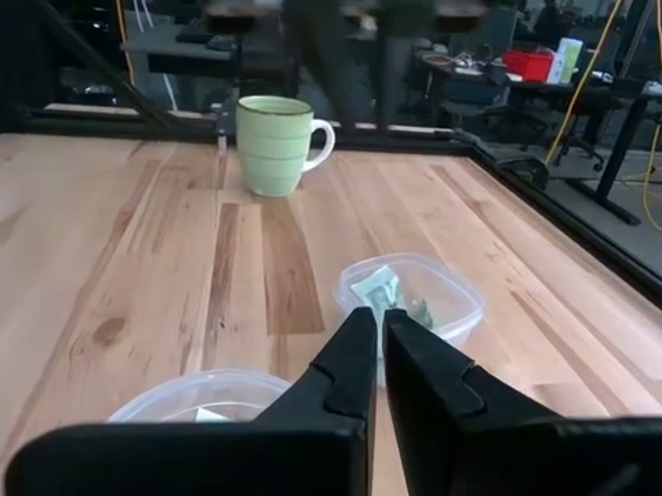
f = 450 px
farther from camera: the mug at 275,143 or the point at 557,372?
the mug at 275,143

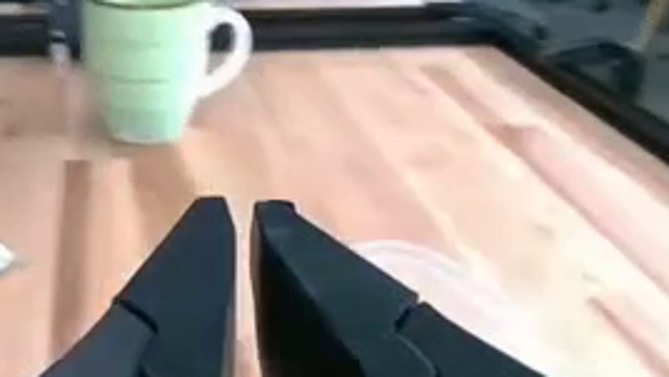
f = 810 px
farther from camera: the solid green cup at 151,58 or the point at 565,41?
the point at 565,41

